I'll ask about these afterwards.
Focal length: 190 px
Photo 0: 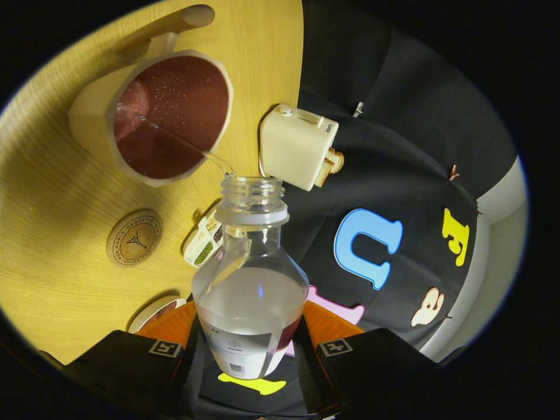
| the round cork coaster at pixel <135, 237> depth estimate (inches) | 7.6 |
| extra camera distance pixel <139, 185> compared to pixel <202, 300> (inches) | 3.9 |
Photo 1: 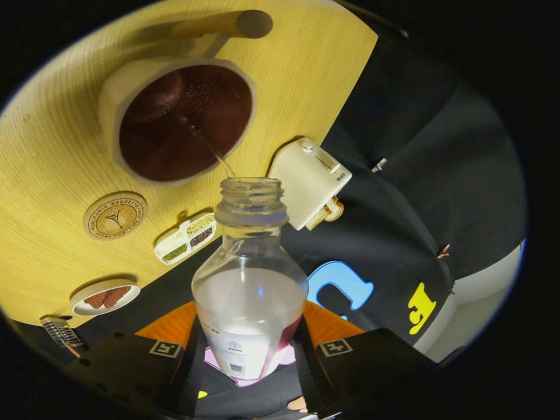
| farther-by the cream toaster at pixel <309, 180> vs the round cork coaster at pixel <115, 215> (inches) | 8.7 |
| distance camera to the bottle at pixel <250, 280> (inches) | 3.3 |
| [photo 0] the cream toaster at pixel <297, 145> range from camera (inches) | 15.2 |
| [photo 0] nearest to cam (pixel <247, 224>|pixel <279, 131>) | pixel <247, 224> |
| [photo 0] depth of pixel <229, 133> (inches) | 12.5 |
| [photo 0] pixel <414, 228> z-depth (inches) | 28.7 |
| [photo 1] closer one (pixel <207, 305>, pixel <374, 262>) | pixel <207, 305> |
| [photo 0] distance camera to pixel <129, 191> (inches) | 6.5 |
